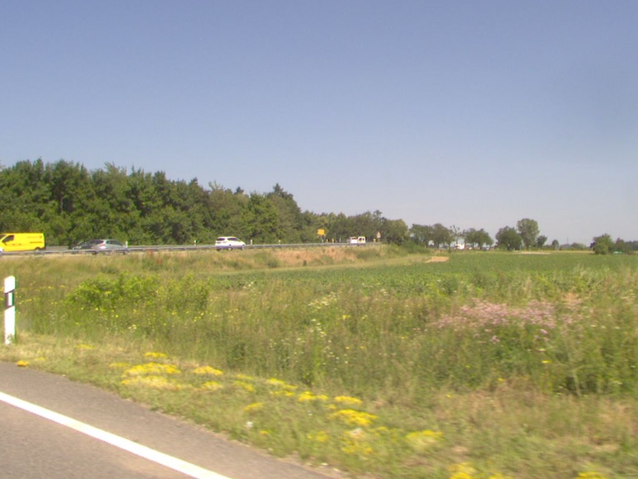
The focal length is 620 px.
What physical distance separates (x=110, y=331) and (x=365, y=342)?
4716 mm

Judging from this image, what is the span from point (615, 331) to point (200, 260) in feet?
189

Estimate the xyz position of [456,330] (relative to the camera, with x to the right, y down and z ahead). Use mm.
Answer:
(1727, 1094, 7772)

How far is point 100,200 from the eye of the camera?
243 feet

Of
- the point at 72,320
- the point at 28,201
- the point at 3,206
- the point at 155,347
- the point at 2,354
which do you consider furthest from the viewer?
the point at 28,201

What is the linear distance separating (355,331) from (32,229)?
2467 inches

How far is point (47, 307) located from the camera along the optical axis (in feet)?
45.7

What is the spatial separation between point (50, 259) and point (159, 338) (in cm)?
4122

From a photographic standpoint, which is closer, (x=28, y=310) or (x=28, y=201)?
(x=28, y=310)

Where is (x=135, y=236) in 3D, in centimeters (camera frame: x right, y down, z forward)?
(-2213, -35, 7597)

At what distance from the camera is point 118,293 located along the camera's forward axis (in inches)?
545

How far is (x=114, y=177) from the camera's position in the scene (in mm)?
76987

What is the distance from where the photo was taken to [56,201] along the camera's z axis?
235ft

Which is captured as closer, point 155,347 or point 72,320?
point 155,347

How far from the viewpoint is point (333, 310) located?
1075 centimetres

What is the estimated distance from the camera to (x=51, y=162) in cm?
7348

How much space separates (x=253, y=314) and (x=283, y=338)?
364 cm

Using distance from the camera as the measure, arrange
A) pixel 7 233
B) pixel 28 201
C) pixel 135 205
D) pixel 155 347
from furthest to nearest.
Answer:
pixel 135 205 > pixel 28 201 > pixel 7 233 > pixel 155 347

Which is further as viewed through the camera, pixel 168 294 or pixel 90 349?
pixel 168 294

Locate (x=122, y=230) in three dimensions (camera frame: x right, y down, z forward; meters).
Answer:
(-23.51, -1.09, 75.51)

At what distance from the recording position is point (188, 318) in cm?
1051

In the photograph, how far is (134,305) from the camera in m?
13.9

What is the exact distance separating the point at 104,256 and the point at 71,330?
4295 centimetres
